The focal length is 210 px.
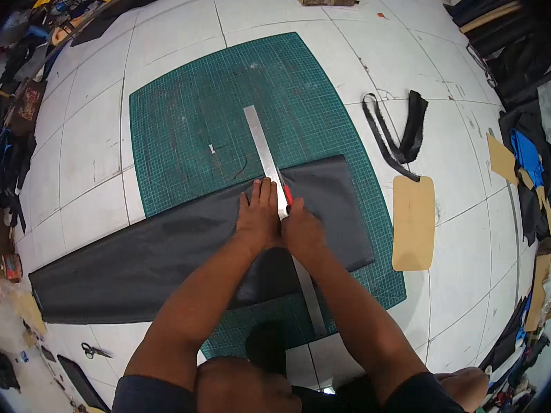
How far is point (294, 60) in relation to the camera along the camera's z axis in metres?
0.51

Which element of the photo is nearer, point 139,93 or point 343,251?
point 343,251

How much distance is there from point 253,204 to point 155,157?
316 millimetres

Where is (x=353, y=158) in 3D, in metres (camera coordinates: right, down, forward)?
(0.195, -0.121, 0.495)

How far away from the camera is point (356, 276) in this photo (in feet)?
1.57

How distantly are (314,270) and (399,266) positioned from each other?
0.30 metres

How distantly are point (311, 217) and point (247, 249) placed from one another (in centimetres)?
13.7

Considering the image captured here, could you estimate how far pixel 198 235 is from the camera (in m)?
0.47

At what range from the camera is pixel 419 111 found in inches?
19.14

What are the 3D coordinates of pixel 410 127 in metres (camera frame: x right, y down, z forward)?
(0.392, -0.231, 0.491)

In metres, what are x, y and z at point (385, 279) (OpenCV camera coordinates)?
(0.288, 0.187, 0.475)

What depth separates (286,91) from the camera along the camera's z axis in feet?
1.66

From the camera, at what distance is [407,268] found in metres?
0.48

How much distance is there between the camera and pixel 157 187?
493 mm

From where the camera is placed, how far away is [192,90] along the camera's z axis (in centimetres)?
51.0

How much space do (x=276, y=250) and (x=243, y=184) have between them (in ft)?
0.56

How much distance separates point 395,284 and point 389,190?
0.25 meters

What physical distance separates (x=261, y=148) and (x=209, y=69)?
31.9 cm

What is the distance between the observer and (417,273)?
18.83 inches
